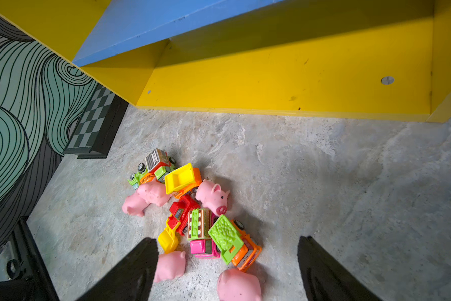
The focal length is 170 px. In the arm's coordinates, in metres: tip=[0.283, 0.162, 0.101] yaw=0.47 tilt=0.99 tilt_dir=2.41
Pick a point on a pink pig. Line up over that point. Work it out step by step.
Pink pig: at (172, 262)
Spot straight below the gripper: (271, 240)
Offset right in the image ≈ -0.112 m
Offset up in the image ≈ -0.025 m
Image right, in the arm's axes = (cos(yaw), sin(yaw)) = (cos(0.47), sin(0.47)) = (0.892, 0.453)
Image up, in the arm's axes = (-sin(yaw), cos(yaw)) = (-0.453, 0.892)
Move = offset right × image right + offset up × image up = -0.112 × (0.892, 0.453) + (-0.025) × (-0.453, 0.892) = (-0.089, -0.073) m
New position = tip + move = (0.283, 0.162) + (-0.089, -0.073) = (0.194, 0.089) m
Distance to move = √((-0.089)² + (-0.073)²) = 0.115 m
Lined up before the move (within 0.02 m)? 0.115 ≥ 0.02, so no
